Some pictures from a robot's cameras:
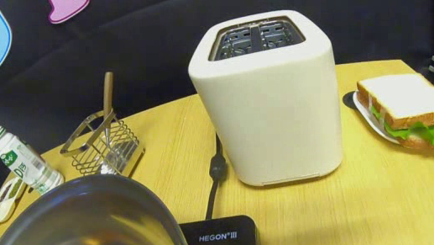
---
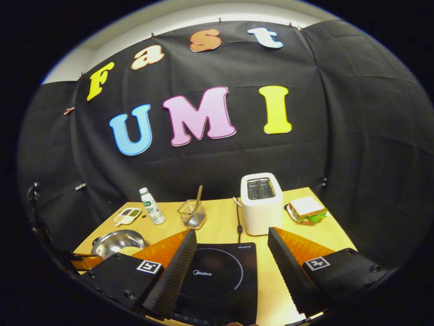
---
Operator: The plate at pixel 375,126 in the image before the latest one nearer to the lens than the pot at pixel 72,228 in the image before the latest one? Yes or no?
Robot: No
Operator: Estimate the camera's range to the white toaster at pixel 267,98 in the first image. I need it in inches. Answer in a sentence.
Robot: I'd estimate 8.4 inches.
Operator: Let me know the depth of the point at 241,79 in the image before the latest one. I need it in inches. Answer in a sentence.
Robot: Its depth is about 8.1 inches.
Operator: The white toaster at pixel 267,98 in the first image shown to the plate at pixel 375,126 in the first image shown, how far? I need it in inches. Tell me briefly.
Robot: Looks like 6.9 inches.
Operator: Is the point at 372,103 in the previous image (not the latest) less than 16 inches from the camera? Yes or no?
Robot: Yes
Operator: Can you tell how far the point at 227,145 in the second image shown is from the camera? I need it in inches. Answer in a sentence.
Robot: The depth is 30.4 inches.
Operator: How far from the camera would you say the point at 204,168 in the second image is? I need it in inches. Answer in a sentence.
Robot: It's 32.0 inches away.
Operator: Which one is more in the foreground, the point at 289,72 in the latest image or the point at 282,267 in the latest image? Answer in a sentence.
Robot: It looks like the point at 282,267 in the latest image is nearer.
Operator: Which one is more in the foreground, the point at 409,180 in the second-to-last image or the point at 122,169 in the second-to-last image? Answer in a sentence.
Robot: The point at 409,180 in the second-to-last image is nearer the lens.
